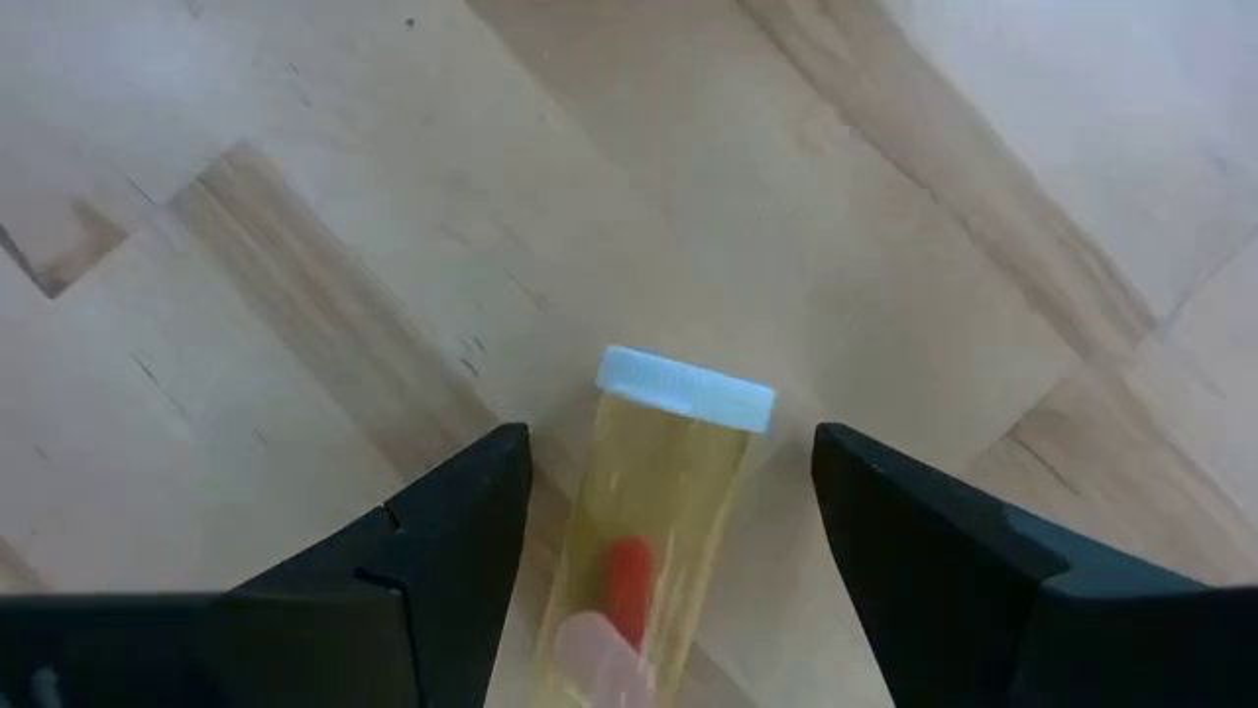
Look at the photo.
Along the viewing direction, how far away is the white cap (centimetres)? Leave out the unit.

10.0

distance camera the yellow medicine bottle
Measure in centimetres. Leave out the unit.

10.3

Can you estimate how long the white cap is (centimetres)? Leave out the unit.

2.9

